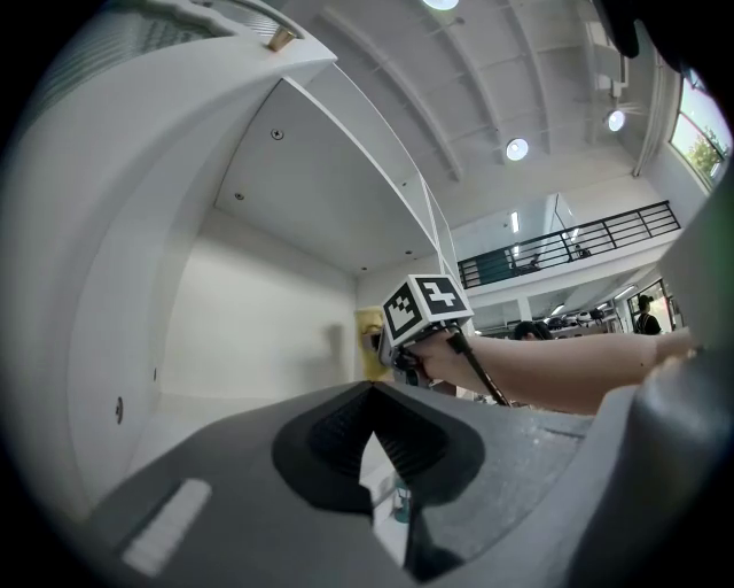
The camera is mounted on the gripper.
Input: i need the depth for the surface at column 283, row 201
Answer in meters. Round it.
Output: 0.24 meters, roughly.
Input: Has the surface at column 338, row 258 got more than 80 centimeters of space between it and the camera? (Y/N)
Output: N.
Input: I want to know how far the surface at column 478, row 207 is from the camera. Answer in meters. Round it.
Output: It's about 3.60 meters away.
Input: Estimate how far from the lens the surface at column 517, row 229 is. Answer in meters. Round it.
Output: The surface at column 517, row 229 sits about 3.32 meters away.
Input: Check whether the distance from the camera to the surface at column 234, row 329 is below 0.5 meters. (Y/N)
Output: Y.
